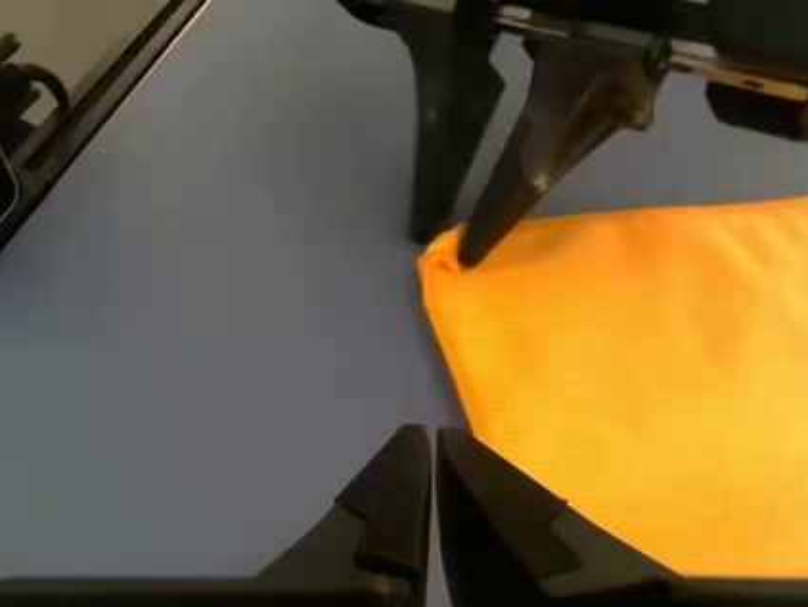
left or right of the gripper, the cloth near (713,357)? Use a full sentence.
With the gripper as reference, the cloth near (713,357) sits to the right.
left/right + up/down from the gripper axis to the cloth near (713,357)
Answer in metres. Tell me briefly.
Shift 0.116 m right and 0.028 m down.
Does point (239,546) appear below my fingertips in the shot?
Yes.
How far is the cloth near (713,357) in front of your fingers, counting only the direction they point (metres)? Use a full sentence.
Projected onto the approach axis, the distance from the fingertips to the cloth near (713,357) comes to 0.117 m.
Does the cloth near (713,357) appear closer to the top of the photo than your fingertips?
Yes.
